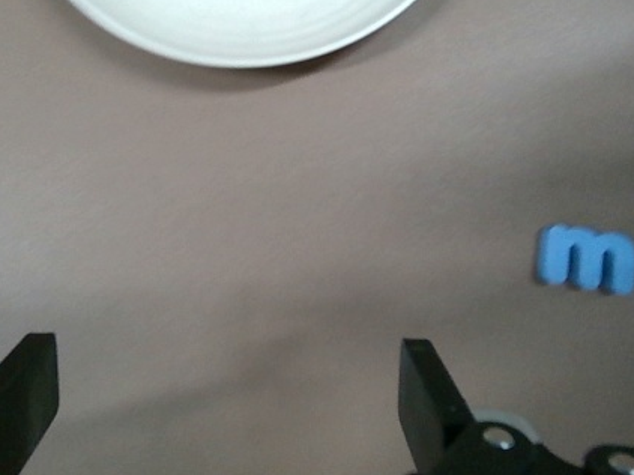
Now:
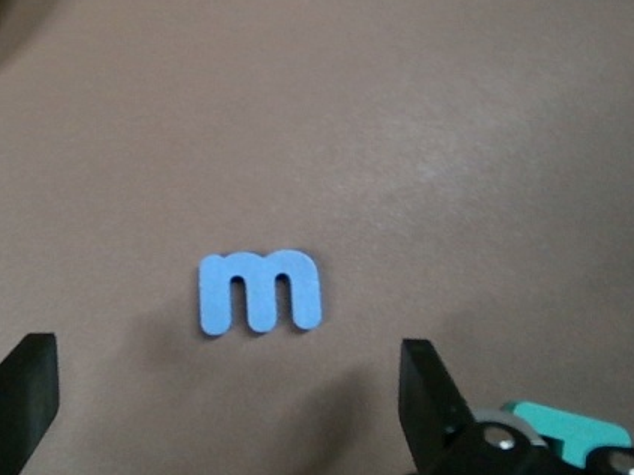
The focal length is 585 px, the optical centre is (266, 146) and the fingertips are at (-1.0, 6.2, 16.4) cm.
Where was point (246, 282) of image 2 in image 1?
[582, 251]
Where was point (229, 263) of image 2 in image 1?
[571, 234]
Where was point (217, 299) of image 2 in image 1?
[561, 258]
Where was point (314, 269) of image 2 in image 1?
out of view
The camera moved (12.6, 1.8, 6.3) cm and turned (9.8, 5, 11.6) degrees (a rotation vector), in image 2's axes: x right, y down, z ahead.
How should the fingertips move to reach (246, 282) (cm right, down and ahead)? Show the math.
Same point in image 1: (582, 251)
Lens distortion: small
Without the rotation = (582, 251) rotated by (-9.8, -5, -11.6) degrees = (553, 289)
Disparity in x = 553 - 246 = 307 px
Pixels from centre = 553 - 266 = 287 px
Depth = (focal length * move right - pixels from centre * move ahead) / disparity = (585 * 12.6 - 287 * 6.3) / 307 = (7371 - 1808.1) / 307 = 5562.9 / 307 = 18.1 cm
Right of the camera = (x - centre x) * depth / focal length = (246 - 266) * 18.1 / 585 = -0.6 cm
Down from the camera = (y - centre y) * depth / focal length = (282 - 146) * 18.1 / 585 = 4.2 cm
Offset = (right, down, depth) - fingertips = (-0.6, 4.2, 18.1) - (-1.0, 6.2, 16.4) = (0.4, -2.0, 1.7) cm
Between the fingers? no
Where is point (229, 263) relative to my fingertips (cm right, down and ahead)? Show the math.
Same point in image 1: (571, 234)
Lens distortion: small
Without the rotation = (571, 234) rotated by (-9.8, -5, -11.6) degrees = (538, 275)
Disparity in x = 538 - 229 = 309 px
Pixels from centre = 538 - 266 = 272 px
Depth = (focal length * move right - pixels from centre * move ahead) / disparity = (585 * 12.6 - 272 * 6.3) / 309 = (7371 - 1713.6) / 309 = 5657.4 / 309 = 18.3 cm
Right of the camera = (x - centre x) * depth / focal length = (229 - 266) * 18.3 / 585 = -1.2 cm
Down from the camera = (y - centre y) * depth / focal length = (263 - 146) * 18.3 / 585 = 3.7 cm
Offset = (right, down, depth) - fingertips = (-1.2, 3.7, 18.3) - (-1.0, 6.2, 16.4) = (-0.2, -2.5, 1.9) cm
Between the fingers? no
